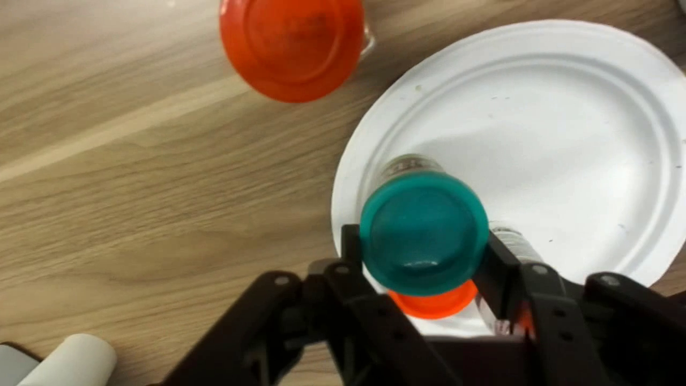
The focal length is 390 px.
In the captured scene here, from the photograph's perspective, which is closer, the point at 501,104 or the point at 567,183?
the point at 501,104

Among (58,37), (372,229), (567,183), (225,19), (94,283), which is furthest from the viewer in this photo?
(94,283)

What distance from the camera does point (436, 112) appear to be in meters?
0.23

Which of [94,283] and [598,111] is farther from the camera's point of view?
[94,283]

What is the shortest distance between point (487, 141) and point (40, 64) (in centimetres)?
26.5

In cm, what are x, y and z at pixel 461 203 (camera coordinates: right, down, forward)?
(4.6, 0.3, 15.3)

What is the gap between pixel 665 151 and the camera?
224mm

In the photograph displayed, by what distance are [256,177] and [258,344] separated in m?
0.17

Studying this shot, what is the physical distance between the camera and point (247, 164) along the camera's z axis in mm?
251

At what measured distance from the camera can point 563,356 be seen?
3.14 inches

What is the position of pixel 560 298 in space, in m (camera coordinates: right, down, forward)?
(0.056, 0.027, 0.103)

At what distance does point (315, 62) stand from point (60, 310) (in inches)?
12.42

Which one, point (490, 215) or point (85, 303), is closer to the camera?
point (490, 215)

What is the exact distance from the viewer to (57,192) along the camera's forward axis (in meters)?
0.26

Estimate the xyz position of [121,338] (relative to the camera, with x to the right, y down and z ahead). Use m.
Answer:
(-0.182, 0.117, 0.321)

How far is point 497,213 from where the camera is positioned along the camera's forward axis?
261mm

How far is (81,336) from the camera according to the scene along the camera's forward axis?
1.041 ft

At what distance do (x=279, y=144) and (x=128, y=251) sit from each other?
0.463ft

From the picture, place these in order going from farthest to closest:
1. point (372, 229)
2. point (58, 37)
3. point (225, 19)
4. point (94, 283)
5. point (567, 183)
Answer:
point (94, 283) → point (567, 183) → point (58, 37) → point (372, 229) → point (225, 19)

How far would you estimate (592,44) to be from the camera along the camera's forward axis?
197 mm

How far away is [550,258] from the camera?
0.900 feet

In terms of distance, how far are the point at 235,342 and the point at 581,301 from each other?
0.327 ft
